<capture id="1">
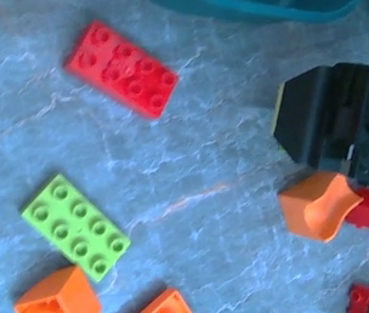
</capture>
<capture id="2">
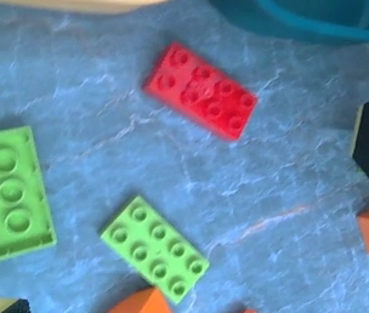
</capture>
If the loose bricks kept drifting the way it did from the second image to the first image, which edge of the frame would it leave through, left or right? left
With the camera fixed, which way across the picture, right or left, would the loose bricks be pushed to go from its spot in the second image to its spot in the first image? left
